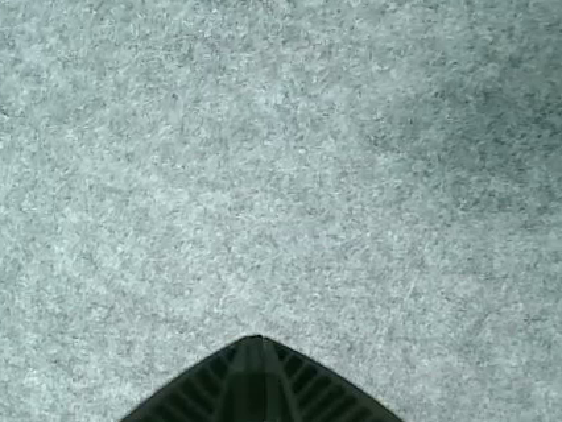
Camera-to-point at (108, 71) range in centimetres? 24.3 cm.
What's the camera's distance to the point at (519, 343) in centimetres? 23.1 cm.
Camera distance of the point at (517, 33) in centimetres? 21.5 cm.
Now find how far the point at (356, 343) is from the point at (108, 71). In centimetres, please. 14.8 cm.
Estimate the real-world distance between the point at (56, 264) and the point at (203, 260). In centimetres, please. 6.6 cm.
How much distance separates the camera from the point at (56, 264) in centimetres? 25.9 cm.
Distance of the point at (356, 343) from the lens in centimetres? 24.2 cm.
